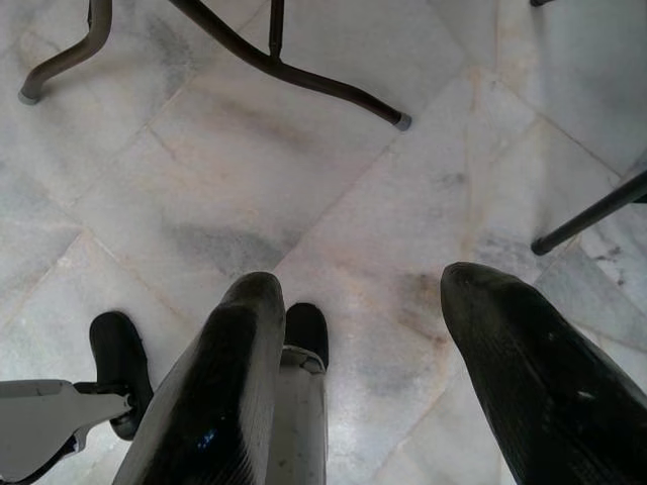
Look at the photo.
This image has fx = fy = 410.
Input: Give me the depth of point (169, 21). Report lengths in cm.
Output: I'd say 69.2cm.
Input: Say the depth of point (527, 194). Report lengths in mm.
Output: It's roughly 653mm from the lens.
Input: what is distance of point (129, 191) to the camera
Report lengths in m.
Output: Point (129, 191) sits about 0.662m away.
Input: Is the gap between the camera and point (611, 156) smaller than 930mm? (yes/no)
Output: Yes
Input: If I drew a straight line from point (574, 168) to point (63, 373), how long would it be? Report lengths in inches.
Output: Around 34.3in, point to point.
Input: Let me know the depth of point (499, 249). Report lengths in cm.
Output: It's roughly 64.4cm from the lens.
